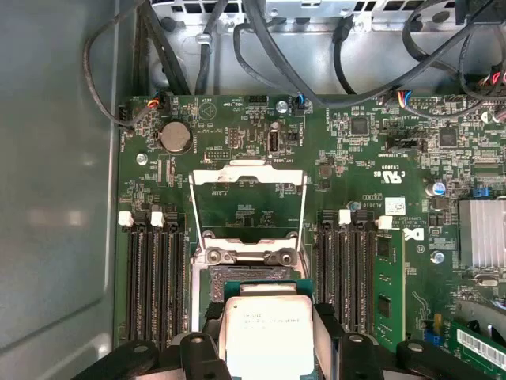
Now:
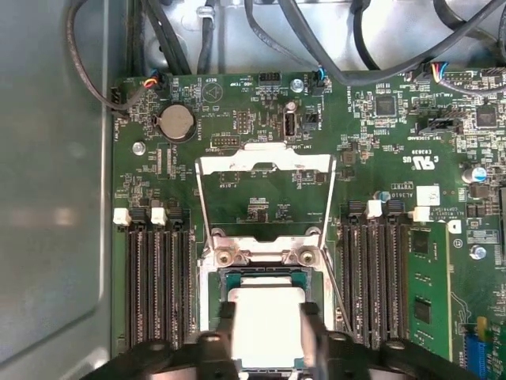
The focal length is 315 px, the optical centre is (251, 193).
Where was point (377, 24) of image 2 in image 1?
[355, 52]
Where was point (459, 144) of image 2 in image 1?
[424, 161]
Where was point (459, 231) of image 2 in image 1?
[422, 238]
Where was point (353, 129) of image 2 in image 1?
[330, 146]
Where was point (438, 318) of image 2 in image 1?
[395, 313]
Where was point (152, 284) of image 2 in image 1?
[151, 278]
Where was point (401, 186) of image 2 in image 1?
[371, 197]
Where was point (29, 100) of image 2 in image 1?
[52, 121]
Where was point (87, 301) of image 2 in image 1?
[93, 292]
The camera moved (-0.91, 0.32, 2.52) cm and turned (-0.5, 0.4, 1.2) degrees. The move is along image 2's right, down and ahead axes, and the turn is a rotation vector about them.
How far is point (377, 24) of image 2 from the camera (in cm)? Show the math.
Same point in image 1: (355, 52)
Lens distortion: small
Corrected for the turn = (355, 52) rotated by (0.5, -0.4, -1.2) degrees = (350, 47)
Shift in x = 350 − 377 = -27 px
Pixels from centre = 350 − 251 = 99 px
Depth = (focal length × move right − pixels from centre × move ahead) ÷ shift = (315 × (-0.91) − 99 × 2.52) ÷ (-27) = (-286.65 − 249.48) ÷ (-27) = -536.13 ÷ (-27) = 19.9 cm
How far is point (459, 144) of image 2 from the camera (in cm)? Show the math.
Same point in image 1: (424, 161)
Lens distortion: small
Corrected for the turn = (424, 161) rotated by (0.5, -0.4, -1.2) degrees = (421, 155)
Shift in x = 421 − 459 = -38 px
Pixels from centre = 421 − 251 = 170 px
Depth = (focal length × move right − pixels from centre × move ahead) ÷ shift = (315 × (-0.91) − 170 × 2.52) ÷ (-38) = (-286.65 − 428.4) ÷ (-38) = -715.05 ÷ (-38) = 18.8 cm
